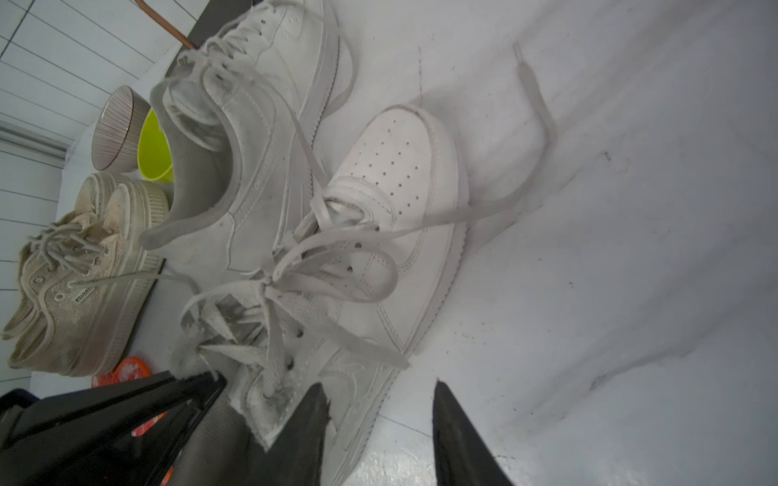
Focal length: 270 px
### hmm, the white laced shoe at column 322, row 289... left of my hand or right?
left

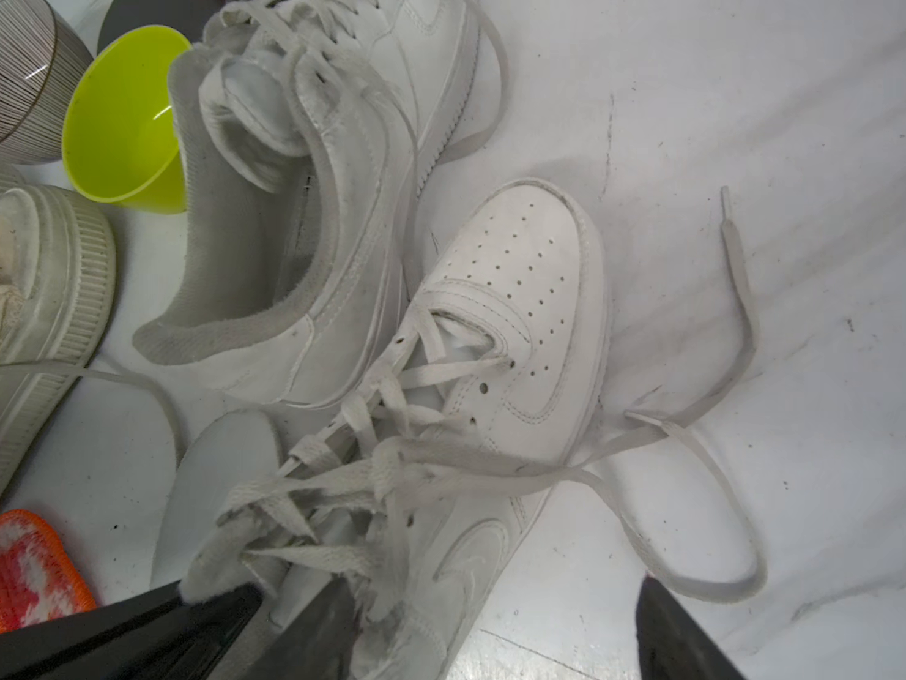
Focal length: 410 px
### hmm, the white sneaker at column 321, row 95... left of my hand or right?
left

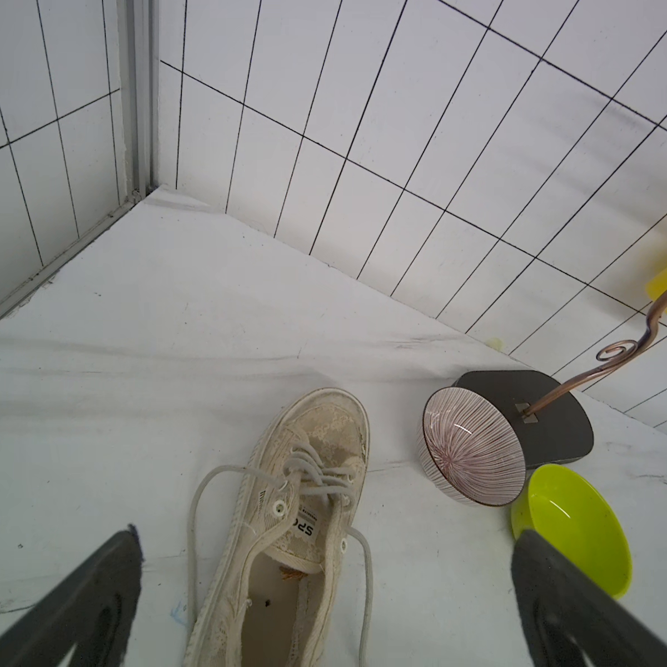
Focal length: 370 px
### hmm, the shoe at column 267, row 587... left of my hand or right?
left

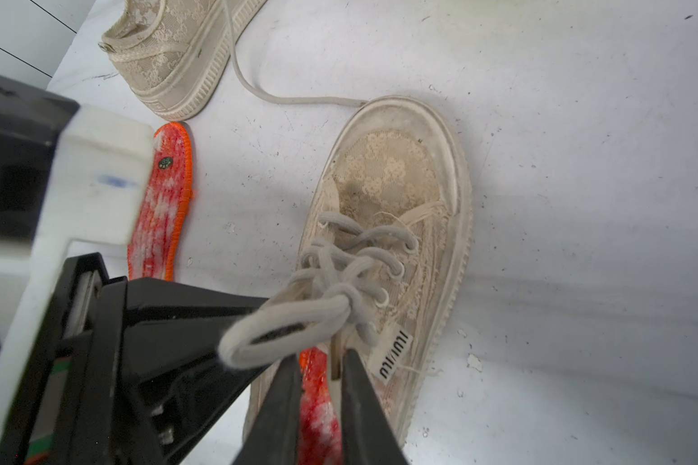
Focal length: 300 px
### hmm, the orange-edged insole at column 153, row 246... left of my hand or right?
left

